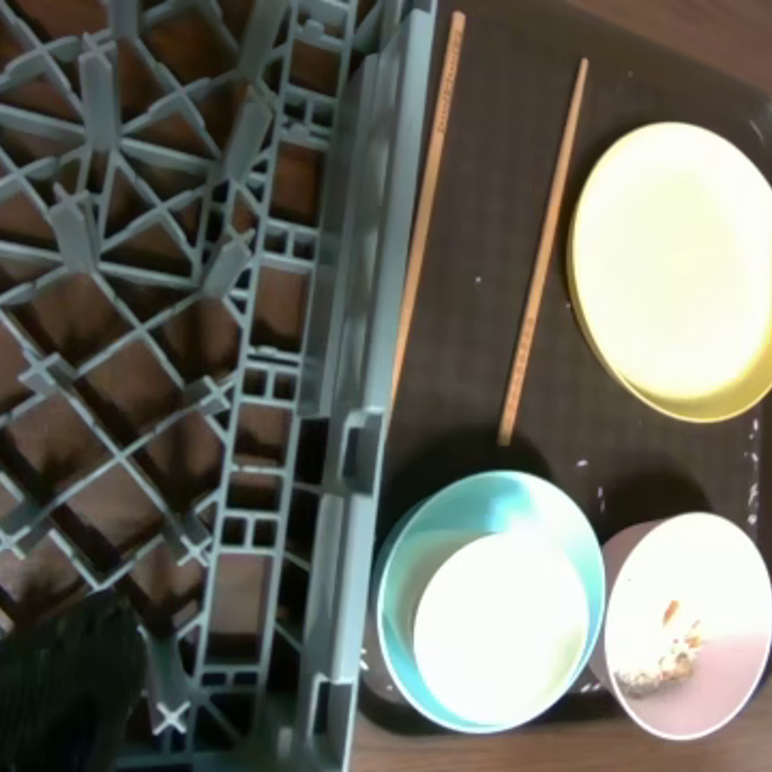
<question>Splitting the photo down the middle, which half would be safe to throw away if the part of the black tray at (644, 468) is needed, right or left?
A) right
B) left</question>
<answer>B</answer>
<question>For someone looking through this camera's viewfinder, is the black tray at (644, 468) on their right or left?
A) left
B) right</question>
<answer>B</answer>
